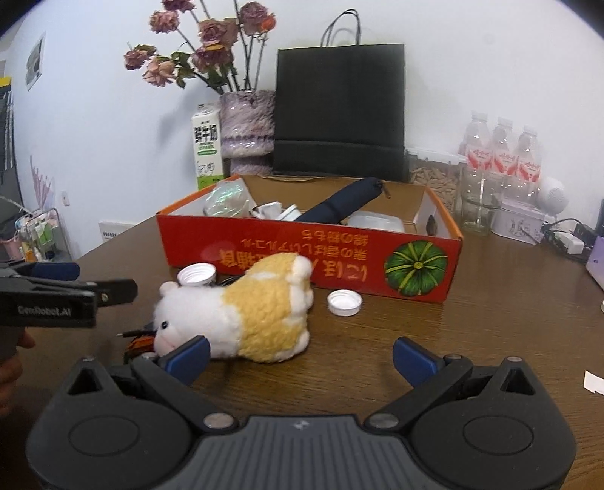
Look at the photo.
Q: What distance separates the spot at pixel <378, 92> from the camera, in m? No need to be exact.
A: around 0.41 m
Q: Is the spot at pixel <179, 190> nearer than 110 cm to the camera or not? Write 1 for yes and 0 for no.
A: 1
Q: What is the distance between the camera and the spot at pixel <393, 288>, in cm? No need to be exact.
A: around 26 cm
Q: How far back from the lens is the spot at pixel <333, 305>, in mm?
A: around 251 mm
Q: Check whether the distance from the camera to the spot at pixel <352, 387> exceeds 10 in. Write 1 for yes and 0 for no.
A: 0
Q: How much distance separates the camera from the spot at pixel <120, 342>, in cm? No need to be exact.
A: around 21 cm
